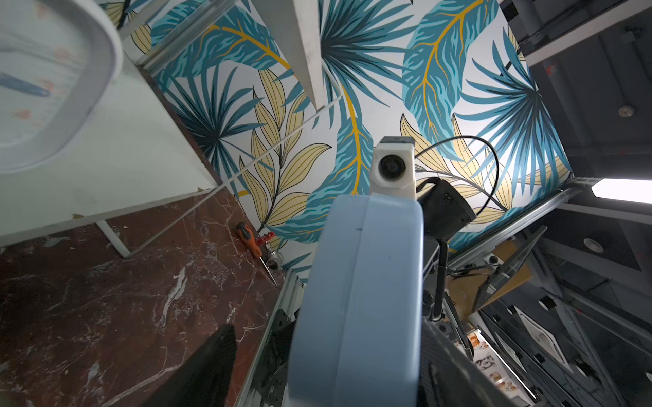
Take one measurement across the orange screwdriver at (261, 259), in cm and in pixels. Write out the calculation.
Real size ≈ 20.0 cm
Opposite edges: (238, 223), (278, 285)
Size in pixels = √((278 − 238)² + (285 − 223)²) = 74 px
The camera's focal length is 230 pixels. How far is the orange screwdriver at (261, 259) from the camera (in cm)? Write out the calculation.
Distance from the camera = focal length × real size ÷ size in pixels = 230 × 20.0 ÷ 74 = 62.2 cm
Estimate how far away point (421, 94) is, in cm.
69.1
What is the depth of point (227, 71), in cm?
69.9
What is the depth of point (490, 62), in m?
0.673
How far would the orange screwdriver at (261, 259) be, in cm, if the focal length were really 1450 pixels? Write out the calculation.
Distance from the camera = focal length × real size ÷ size in pixels = 1450 × 20.0 ÷ 74 = 391.9 cm
